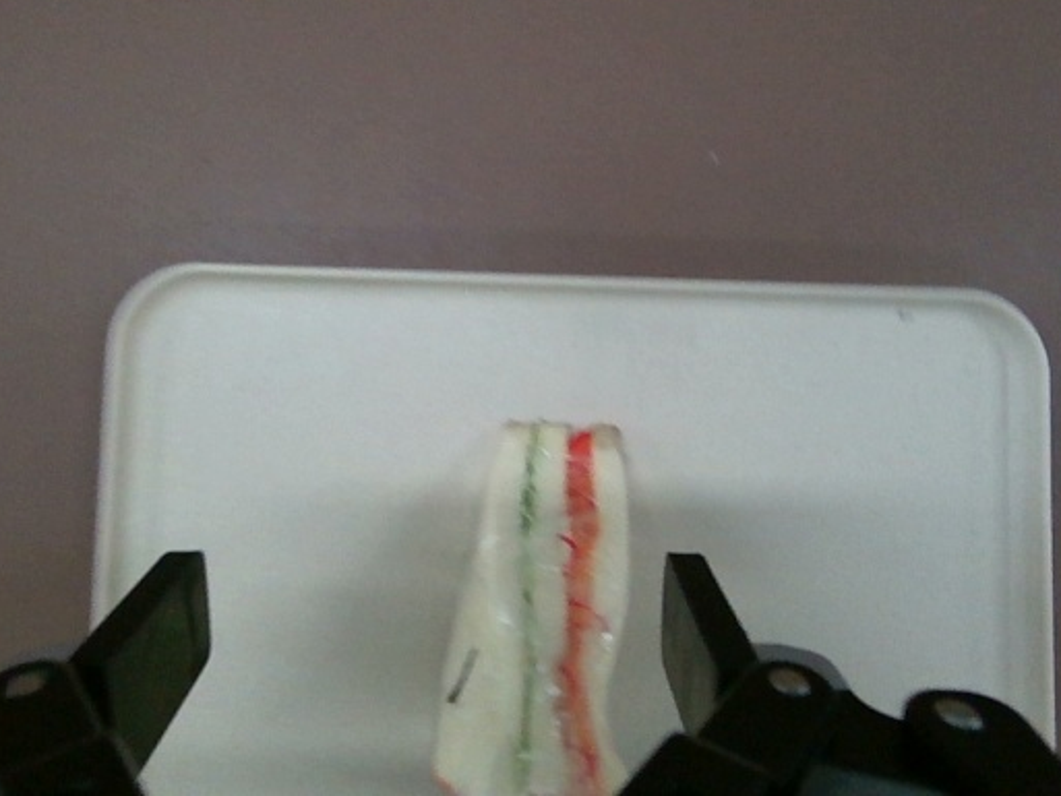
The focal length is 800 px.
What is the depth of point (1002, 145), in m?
0.33
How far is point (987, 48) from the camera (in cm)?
33.6
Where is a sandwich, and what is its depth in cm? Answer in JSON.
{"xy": [549, 610], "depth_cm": 28.2}
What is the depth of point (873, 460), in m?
0.32
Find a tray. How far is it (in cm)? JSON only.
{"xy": [311, 424], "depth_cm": 31.7}
